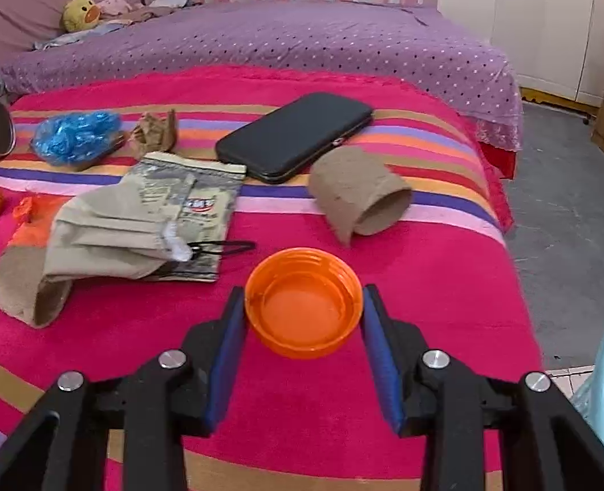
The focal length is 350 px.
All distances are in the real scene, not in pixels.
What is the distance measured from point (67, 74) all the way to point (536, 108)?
266.5cm

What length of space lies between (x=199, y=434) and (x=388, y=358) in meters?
0.049

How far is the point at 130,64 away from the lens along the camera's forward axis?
3.102 feet

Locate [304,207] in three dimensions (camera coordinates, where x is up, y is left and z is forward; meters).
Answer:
(0.026, -0.002, 0.242)

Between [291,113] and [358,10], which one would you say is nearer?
[291,113]

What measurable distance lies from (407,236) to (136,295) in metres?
0.169

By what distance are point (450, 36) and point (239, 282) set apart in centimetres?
115.2

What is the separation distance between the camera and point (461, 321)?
172 millimetres

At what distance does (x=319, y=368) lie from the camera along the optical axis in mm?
156

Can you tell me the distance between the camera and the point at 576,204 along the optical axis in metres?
1.075

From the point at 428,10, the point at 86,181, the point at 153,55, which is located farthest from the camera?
the point at 428,10

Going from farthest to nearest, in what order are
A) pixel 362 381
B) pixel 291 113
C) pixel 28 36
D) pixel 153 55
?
pixel 28 36 > pixel 153 55 > pixel 291 113 > pixel 362 381

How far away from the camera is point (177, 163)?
264mm

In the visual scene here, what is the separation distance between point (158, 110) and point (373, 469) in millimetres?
405

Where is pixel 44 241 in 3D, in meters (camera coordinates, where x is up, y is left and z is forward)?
(-0.003, 0.193, 0.212)

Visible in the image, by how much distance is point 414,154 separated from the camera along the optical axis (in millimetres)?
293

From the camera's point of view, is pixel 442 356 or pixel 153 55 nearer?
pixel 442 356

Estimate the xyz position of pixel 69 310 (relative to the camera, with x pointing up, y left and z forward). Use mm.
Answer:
(-43, 136, 173)

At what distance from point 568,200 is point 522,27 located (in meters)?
1.406

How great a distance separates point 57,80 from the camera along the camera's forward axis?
1.012 meters

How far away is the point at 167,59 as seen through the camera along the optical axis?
0.928 metres

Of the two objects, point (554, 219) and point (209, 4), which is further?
point (209, 4)

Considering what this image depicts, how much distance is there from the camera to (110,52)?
96.3 cm
